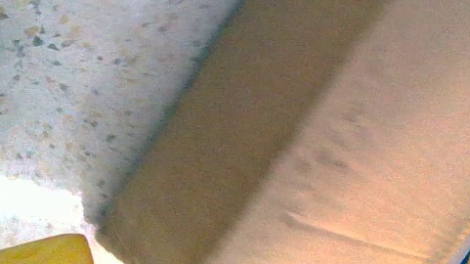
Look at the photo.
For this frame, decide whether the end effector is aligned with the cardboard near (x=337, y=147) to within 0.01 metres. No
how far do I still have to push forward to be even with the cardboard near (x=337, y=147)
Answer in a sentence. The gripper's remaining advance to be level with the cardboard near (x=337, y=147) is 0.043 metres.
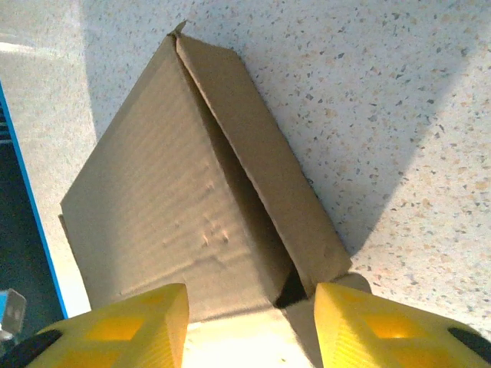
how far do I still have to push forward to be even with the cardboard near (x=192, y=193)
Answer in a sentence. The gripper's remaining advance to be level with the cardboard near (x=192, y=193) is 0.085 metres.
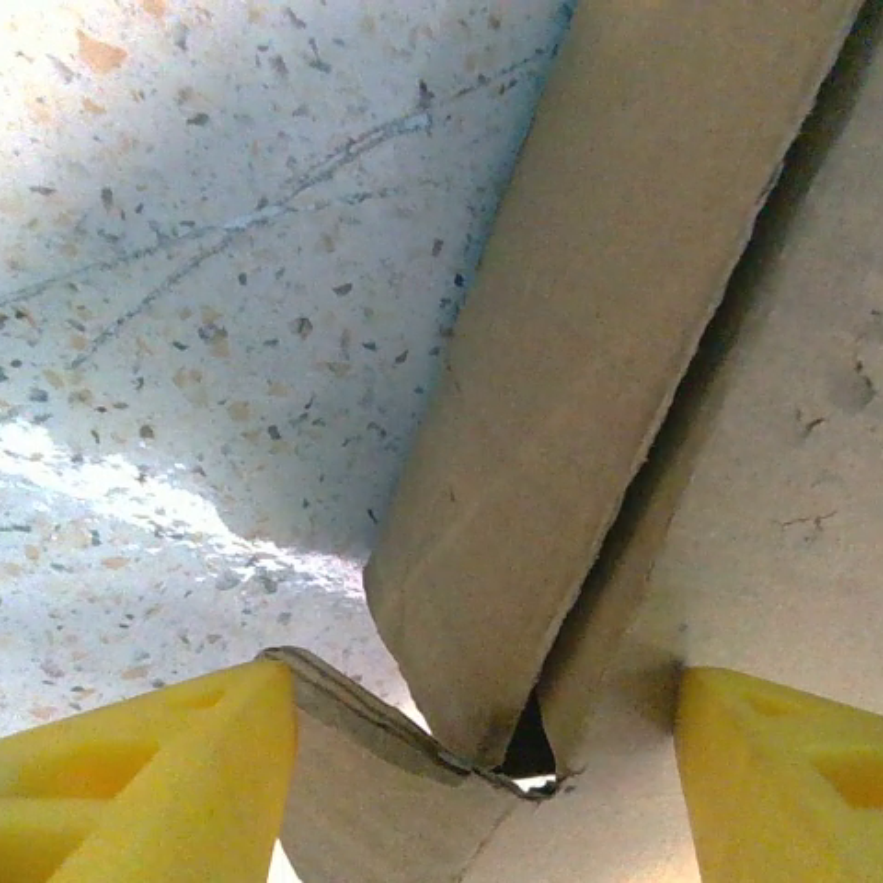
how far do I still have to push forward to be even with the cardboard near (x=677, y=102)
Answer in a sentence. The gripper's remaining advance to be level with the cardboard near (x=677, y=102) is 0.021 metres.
